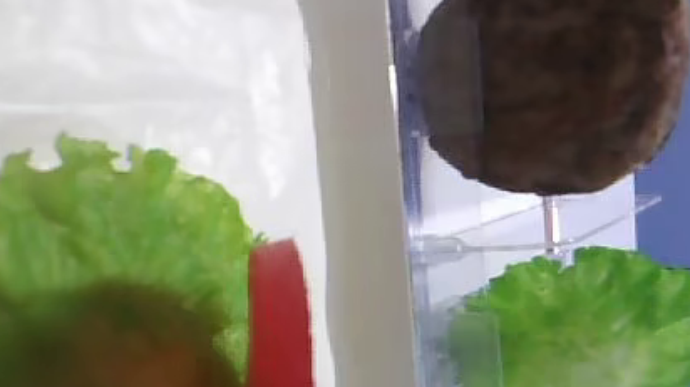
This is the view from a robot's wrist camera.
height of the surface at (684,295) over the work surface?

7.7 centimeters.

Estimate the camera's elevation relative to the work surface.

14.2 centimeters.

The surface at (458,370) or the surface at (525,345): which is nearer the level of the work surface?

The surface at (458,370).

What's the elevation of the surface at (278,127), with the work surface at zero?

0.0 centimeters.

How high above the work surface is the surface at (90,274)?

1.8 centimeters.

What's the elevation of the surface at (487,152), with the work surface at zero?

2.5 centimeters.

